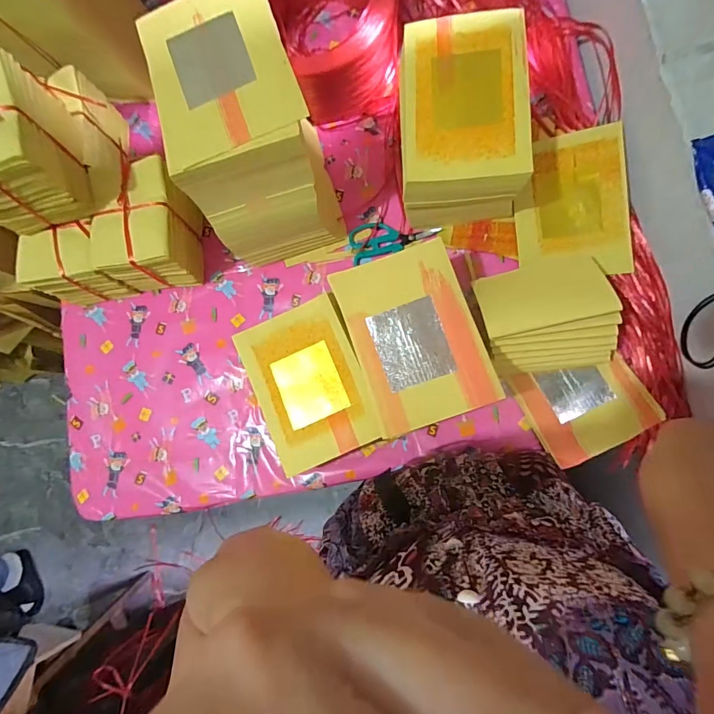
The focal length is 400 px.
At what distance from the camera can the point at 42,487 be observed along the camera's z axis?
1.496m

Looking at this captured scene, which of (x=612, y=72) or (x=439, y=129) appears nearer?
(x=439, y=129)

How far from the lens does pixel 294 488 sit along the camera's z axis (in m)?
0.654

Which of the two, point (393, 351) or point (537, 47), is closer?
point (393, 351)

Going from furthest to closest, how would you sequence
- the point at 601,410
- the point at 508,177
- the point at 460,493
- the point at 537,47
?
1. the point at 537,47
2. the point at 601,410
3. the point at 508,177
4. the point at 460,493

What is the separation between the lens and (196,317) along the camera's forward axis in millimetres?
711

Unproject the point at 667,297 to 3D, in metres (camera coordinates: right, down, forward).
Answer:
(0.455, -0.087, 0.577)

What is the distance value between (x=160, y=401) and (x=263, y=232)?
33.9 cm

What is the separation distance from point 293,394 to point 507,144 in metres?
0.441

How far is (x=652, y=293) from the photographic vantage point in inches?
23.20

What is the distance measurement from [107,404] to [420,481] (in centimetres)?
56.4

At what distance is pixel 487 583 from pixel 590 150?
0.645 meters

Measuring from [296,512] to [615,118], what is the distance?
1.363m

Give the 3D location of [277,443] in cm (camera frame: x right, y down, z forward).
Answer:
(-11.4, 12.5, 59.1)

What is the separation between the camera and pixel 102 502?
697 millimetres

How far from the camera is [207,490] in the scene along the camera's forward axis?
26.53 inches

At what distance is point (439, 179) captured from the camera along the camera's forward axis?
0.530m

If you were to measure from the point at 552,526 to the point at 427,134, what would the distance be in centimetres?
47.5

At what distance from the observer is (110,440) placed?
2.300 feet

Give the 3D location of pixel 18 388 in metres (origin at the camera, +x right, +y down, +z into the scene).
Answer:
(-1.209, 0.112, 1.481)

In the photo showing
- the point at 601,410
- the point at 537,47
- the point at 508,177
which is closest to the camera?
the point at 508,177

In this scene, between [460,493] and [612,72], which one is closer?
[460,493]

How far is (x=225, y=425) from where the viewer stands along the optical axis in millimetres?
684
